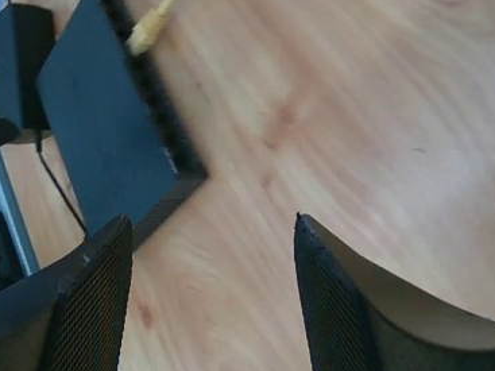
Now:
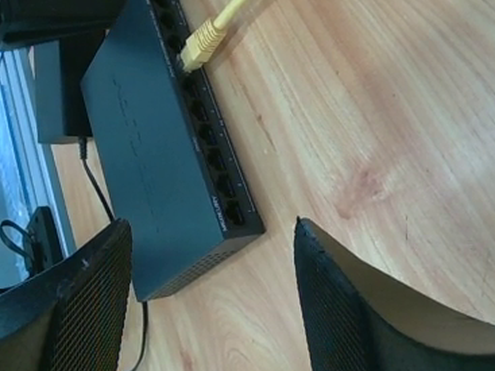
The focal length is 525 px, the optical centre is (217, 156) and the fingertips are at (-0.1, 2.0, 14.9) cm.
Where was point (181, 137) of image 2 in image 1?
[134, 107]
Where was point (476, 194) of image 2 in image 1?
[369, 113]
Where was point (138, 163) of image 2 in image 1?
[95, 140]
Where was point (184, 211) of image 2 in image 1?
[139, 172]
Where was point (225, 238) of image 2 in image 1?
[176, 178]
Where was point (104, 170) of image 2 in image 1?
[63, 156]
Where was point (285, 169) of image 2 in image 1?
[221, 120]
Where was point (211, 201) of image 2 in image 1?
[163, 152]
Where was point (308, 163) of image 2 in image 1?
[239, 112]
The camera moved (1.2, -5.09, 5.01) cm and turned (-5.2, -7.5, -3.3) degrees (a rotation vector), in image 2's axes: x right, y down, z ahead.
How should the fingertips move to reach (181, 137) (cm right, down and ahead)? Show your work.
Match in image 1: (134, 107)
Lens distortion: small
Without the rotation = (134, 107) rotated by (5.2, 7.5, 3.3) degrees = (207, 56)
Shift in y = 56 - 137 = -81 px
Pixels from centre = 56 - 156 = -100 px
Depth = (focal length * move down - pixels from centre * move ahead) / shift = (525 * (-5.09) - (-100) * 5.01) / (-81) = (-2672.25 - (-501)) / (-81) = -2171.25 / (-81) = 26.8 cm
Right of the camera = (x - centre x) * depth / focal length = (181 - 217) * 26.8 / 525 = -1.8 cm
Down from the camera = (y - centre y) * depth / focal length = (137 - 156) * 26.8 / 525 = -1.0 cm
From the fingertips = (right, down, depth) - fingertips = (-1.8, -1.0, 26.8) - (-0.1, 2.0, 14.9) = (-1.7, -3.0, 11.9) cm
Would closing now pinch that exact spot? no
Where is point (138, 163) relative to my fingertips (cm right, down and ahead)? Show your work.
Match in image 1: (95, 140)
Lens distortion: small
Without the rotation = (95, 140) rotated by (5.2, 7.5, 3.3) degrees = (168, 88)
Shift in y = 88 - 163 = -75 px
Pixels from centre = 88 - 156 = -68 px
Depth = (focal length * move down - pixels from centre * move ahead) / shift = (525 * (-5.09) - (-68) * 5.01) / (-75) = (-2672.25 - (-340.68)) / (-75) = -2331.57 / (-75) = 31.1 cm
Right of the camera = (x - centre x) * depth / focal length = (138 - 217) * 31.1 / 525 = -4.7 cm
Down from the camera = (y - centre y) * depth / focal length = (163 - 156) * 31.1 / 525 = 0.4 cm
From the fingertips = (right, down, depth) - fingertips = (-4.7, 0.4, 31.1) - (-0.1, 2.0, 14.9) = (-4.6, -1.6, 16.2) cm
Would closing now pinch that exact spot? no
